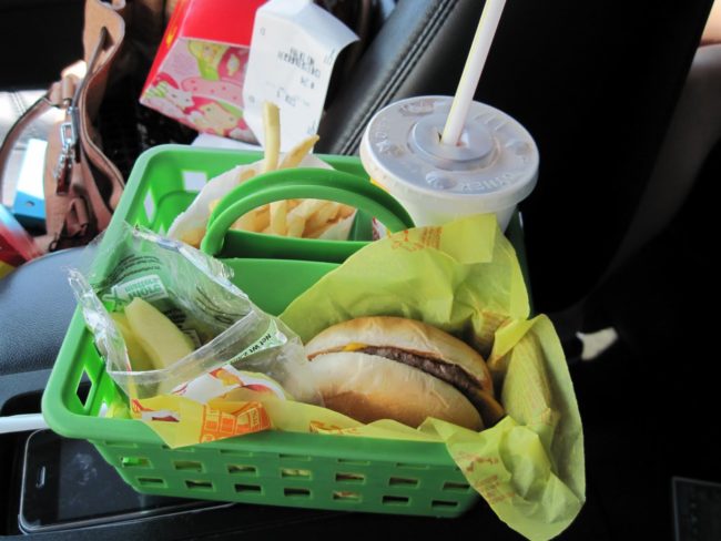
The french fry at (271, 135) and the burger wrapped in paper at (400, 374): which of them is farther from the lens?
The french fry.

Distance of the apple slice at (156, 334) from camera < 30 cm?
No.

Estimate the camera's range to the plastic cup lid at (449, 167).
55.7 cm.

Depth comparison between pixel (204, 268) and pixel (152, 176): which is farther?
Pixel (152, 176).

The fries in paper sleeve at (272, 212) closer than 100 cm to the lens?
Yes.

What's the range from the camera to the clear plastic bag at (189, 310)?
55.7 cm.

Quick sanity check: pixel (532, 326) more than 40 cm out from the camera?
Yes.

